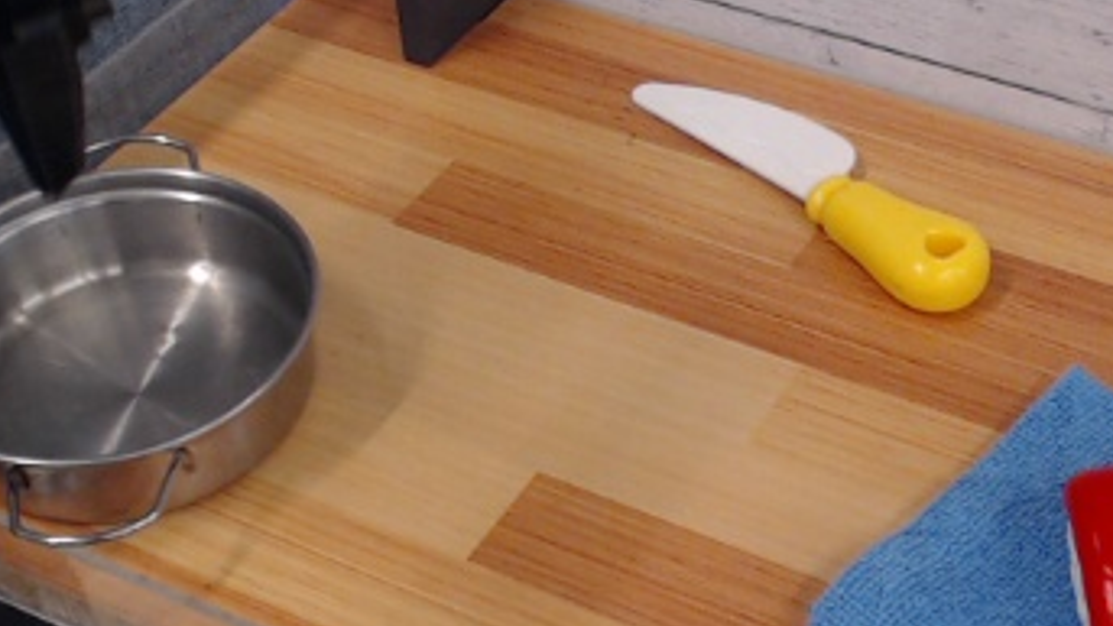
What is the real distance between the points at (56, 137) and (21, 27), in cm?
3.2
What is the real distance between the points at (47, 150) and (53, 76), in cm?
2.2
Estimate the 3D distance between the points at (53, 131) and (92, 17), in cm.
2.6
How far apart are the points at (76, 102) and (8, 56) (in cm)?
2.2
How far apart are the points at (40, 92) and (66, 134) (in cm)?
1.5
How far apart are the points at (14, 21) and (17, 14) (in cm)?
0.2
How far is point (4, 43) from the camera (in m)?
0.400
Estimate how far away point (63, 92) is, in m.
0.416
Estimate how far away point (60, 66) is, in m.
0.410
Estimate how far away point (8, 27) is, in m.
0.399
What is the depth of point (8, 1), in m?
0.401
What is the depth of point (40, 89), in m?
0.412
